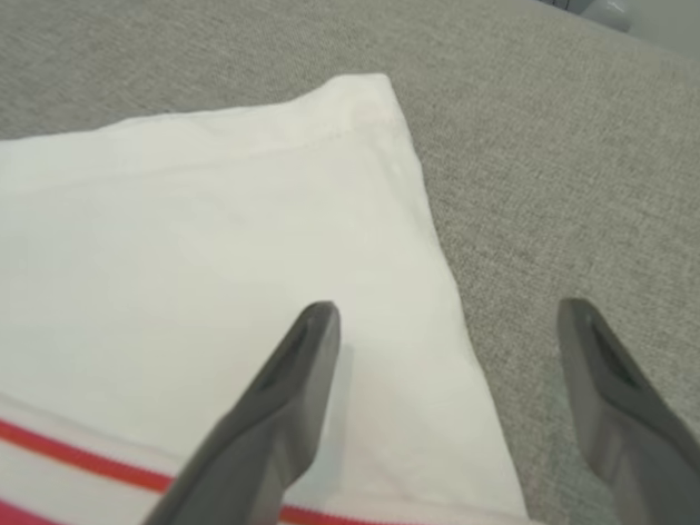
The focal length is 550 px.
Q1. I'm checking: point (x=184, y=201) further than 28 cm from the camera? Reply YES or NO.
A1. NO

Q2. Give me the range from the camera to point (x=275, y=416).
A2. 8.5 cm

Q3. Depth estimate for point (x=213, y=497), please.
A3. 7.2 cm

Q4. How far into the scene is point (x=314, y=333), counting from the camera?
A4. 10.6 cm

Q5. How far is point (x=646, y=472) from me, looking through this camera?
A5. 6.9 cm

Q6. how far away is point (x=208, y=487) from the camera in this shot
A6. 7.3 cm

